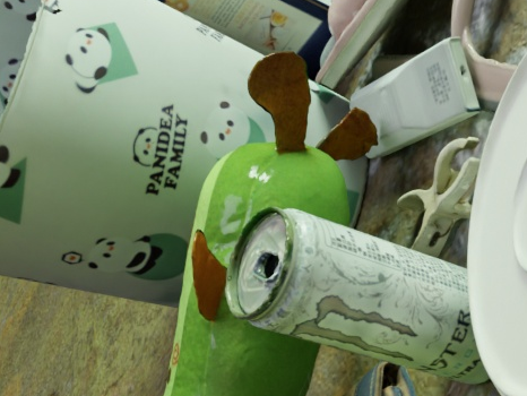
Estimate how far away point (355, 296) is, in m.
0.492
